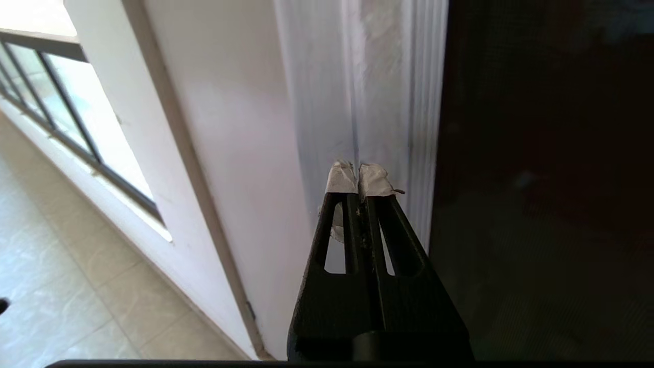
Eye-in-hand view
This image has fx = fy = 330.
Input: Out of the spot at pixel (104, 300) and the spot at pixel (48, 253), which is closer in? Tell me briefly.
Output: The spot at pixel (104, 300), by the look of it.
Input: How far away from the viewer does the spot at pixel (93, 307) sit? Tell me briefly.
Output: Roughly 1.69 metres from the viewpoint.
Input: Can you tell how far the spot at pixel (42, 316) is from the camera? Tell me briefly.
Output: It's roughly 1.67 metres from the lens.
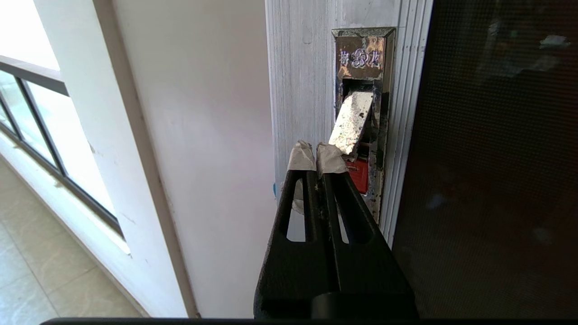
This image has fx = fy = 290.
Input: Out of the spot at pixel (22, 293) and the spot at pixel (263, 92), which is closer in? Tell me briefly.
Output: The spot at pixel (263, 92), by the look of it.
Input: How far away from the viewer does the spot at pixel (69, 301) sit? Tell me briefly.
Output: Roughly 1.64 metres from the viewpoint.
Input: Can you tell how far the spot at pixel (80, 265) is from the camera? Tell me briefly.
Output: It's roughly 1.83 metres from the lens.
